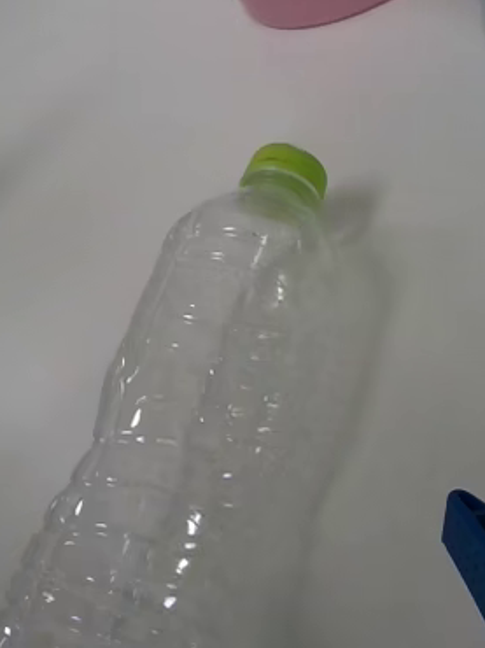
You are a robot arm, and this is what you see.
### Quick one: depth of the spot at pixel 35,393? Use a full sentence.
The spot at pixel 35,393 has a depth from the camera of 315 millimetres.

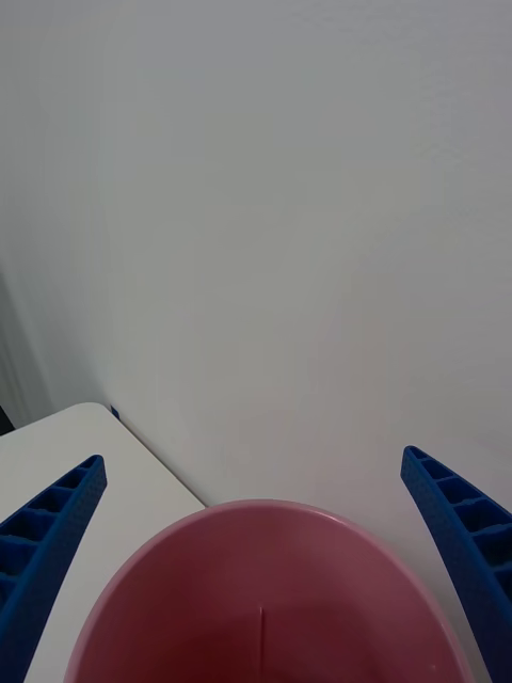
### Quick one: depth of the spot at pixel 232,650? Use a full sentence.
The spot at pixel 232,650 has a depth from the camera of 273 millimetres.

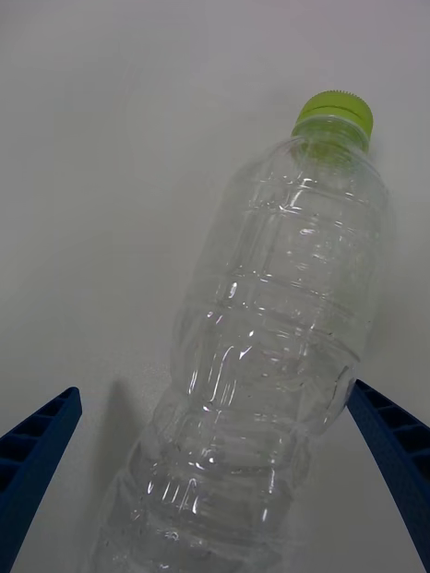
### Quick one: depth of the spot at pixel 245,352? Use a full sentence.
The spot at pixel 245,352 has a depth from the camera of 105 millimetres.

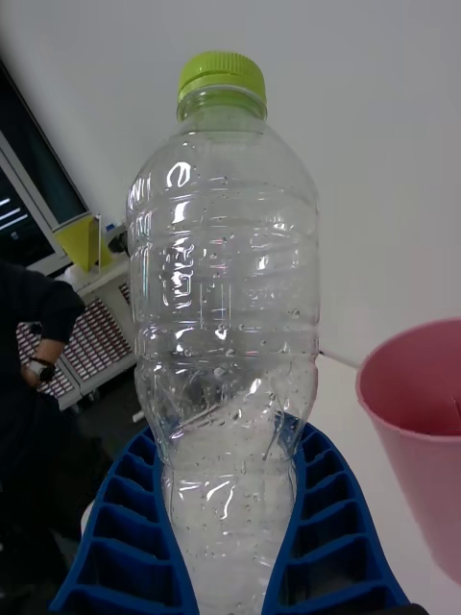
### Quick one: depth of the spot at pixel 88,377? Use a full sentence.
The spot at pixel 88,377 has a depth from the camera of 3316 millimetres.

